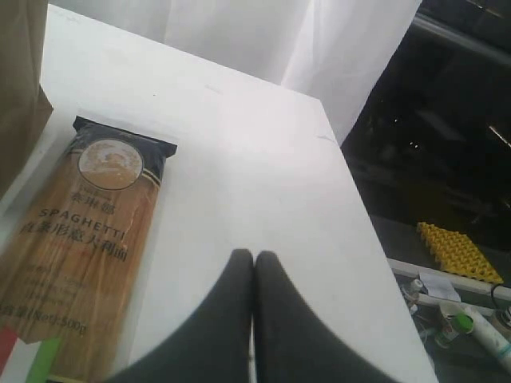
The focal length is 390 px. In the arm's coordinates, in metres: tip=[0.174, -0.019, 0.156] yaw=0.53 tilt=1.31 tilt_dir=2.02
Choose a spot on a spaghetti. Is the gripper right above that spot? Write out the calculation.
Spaghetti: at (88, 239)
Going straight down, the gripper lands: below the picture
Offset right in the picture ≈ -0.077 m
Offset up in the picture ≈ 0.123 m
Picture right, in the arm's axes = (cos(yaw), sin(yaw)) = (cos(0.53), sin(0.53)) = (0.863, 0.506)
Picture up, in the arm's axes = (-sin(yaw), cos(yaw)) = (-0.506, 0.863)
Move = offset right × picture right + offset up × picture up = -0.077 × (0.863, 0.506) + 0.123 × (-0.506, 0.863) = (-0.129, 0.067) m
Goal = tip + move = (0.174, -0.019) + (-0.129, 0.067) = (0.045, 0.048) m
Distance to move = √((-0.129)² + 0.067²) = 0.145 m
Lined up (within 0.02 m)? 0.145 ≥ 0.02, so no
